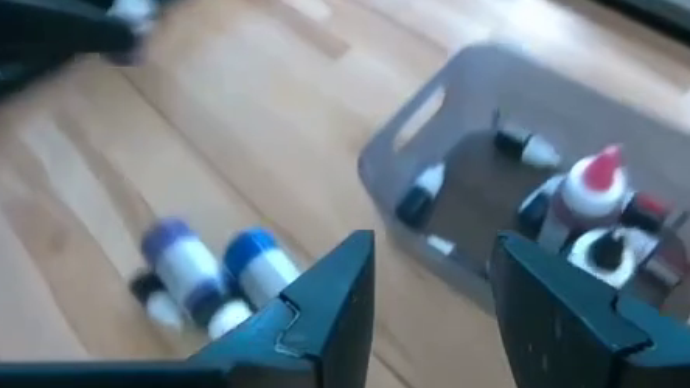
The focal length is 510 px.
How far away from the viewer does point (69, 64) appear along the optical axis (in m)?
0.517

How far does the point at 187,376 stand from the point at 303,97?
0.419 m

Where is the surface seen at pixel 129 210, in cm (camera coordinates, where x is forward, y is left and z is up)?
(41.1, 16.5, -1.2)

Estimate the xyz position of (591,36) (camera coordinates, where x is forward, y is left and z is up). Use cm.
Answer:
(42.6, -21.9, 14.1)

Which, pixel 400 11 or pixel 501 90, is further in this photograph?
pixel 400 11

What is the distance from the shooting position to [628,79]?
15.53 inches

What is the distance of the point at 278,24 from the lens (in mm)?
498

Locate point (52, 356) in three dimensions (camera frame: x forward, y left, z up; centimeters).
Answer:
(35.8, 19.2, -10.7)

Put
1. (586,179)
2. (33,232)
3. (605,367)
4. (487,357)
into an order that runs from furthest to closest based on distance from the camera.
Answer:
1. (33,232)
2. (487,357)
3. (586,179)
4. (605,367)

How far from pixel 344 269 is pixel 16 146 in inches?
18.83

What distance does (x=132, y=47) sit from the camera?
0.254 meters

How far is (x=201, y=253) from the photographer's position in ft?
1.133

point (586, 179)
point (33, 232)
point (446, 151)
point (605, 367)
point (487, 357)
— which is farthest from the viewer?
point (33, 232)

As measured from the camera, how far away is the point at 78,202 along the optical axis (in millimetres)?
423

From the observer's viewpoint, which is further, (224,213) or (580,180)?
(224,213)

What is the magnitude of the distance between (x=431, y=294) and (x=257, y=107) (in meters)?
0.223

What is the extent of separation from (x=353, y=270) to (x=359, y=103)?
1.166 feet

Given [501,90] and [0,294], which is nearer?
[501,90]

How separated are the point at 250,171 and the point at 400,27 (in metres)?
0.197

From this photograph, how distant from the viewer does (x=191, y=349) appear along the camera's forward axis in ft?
1.125

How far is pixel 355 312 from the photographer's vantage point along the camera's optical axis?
7.6 centimetres

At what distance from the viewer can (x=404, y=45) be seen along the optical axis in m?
0.456

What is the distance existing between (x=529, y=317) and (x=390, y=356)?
0.798ft
